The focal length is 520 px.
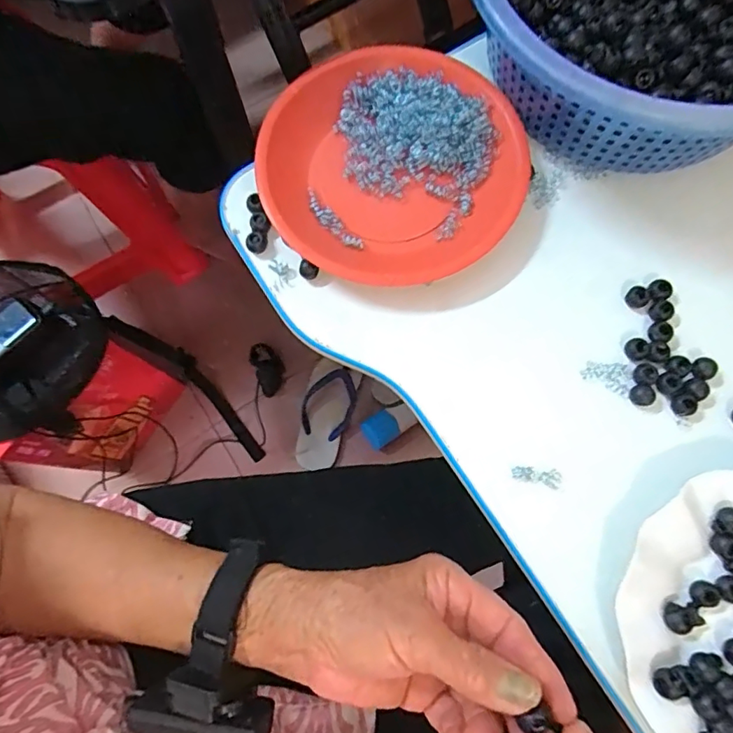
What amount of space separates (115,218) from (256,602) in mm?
795

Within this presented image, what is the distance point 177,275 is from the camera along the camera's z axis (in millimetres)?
1034

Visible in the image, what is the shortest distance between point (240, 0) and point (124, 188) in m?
0.422

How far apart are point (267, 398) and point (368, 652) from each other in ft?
2.581

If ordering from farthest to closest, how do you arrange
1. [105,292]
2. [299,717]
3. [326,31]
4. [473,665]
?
[105,292] > [326,31] > [299,717] > [473,665]

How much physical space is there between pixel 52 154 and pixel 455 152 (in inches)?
20.78

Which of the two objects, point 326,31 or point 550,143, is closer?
point 550,143

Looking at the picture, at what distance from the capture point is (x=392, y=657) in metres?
0.243

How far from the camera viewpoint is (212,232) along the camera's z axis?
0.942 meters

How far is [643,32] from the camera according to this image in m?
0.336

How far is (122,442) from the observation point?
899 millimetres

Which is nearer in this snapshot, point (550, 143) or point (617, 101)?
point (617, 101)

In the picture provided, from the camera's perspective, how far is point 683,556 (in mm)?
322

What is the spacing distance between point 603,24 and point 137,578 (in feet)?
1.473

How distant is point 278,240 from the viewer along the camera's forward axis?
0.389 meters

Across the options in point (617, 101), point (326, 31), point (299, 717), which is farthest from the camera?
point (326, 31)

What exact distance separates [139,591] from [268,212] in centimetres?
26.6

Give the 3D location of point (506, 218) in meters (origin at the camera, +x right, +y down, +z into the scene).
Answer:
(0.099, -0.105, 0.369)

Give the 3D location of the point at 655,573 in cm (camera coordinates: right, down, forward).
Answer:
(17.6, 12.6, 31.5)

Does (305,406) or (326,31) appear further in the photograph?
(305,406)

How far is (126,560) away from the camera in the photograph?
1.002ft

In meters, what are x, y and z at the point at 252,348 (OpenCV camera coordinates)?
(-0.221, -0.034, 1.003)

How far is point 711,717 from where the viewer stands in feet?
0.951
